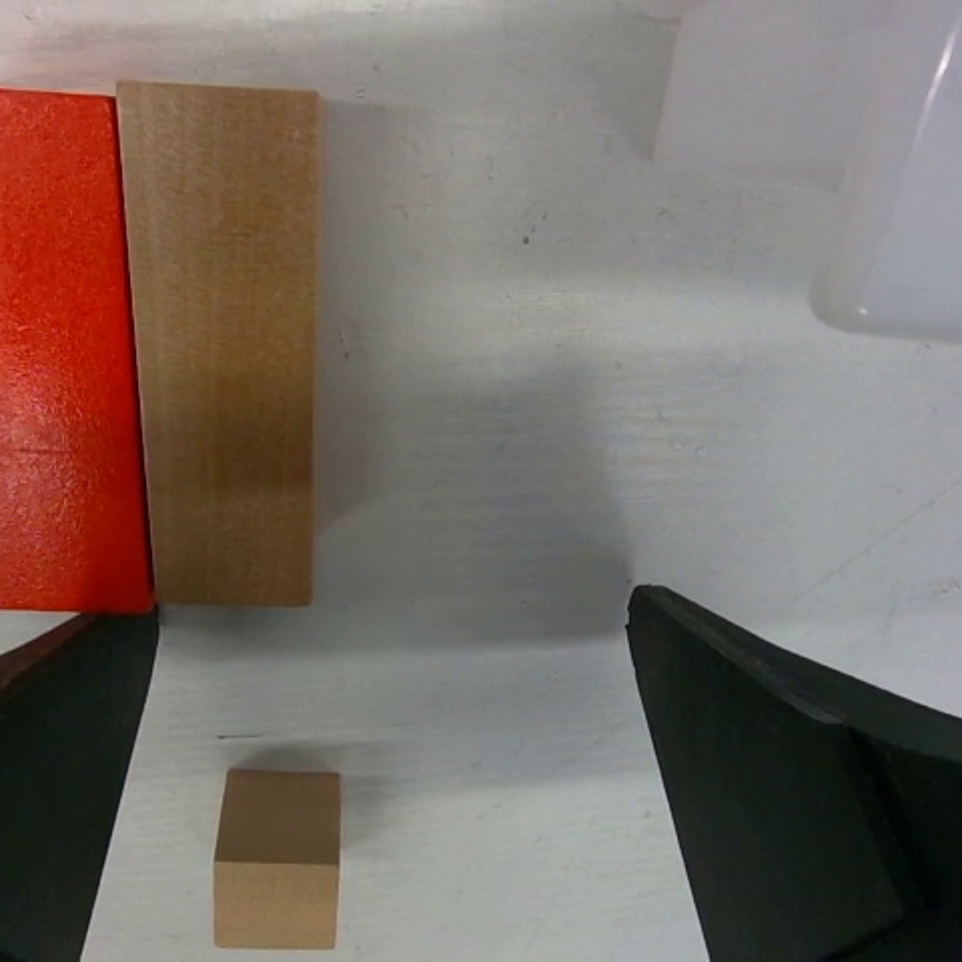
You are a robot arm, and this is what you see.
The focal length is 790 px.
Scanning the photo from top to bottom, do you reach the brown cube near (277, 856) after the red bar near (33, 339)? yes
In a horizontally mirrored copy of this shot, the brown bar near (221, 339) sits on which side of the red bar near (33, 339), right or left? left
Suppose the white tray near (950, 181) moved straight down the image without any sideways drift. Would it end up in the right half of the frame? yes
If the red bar near (33, 339) tows the brown bar near (221, 339) behind it, which way is the pair heading in the image, left or right? left
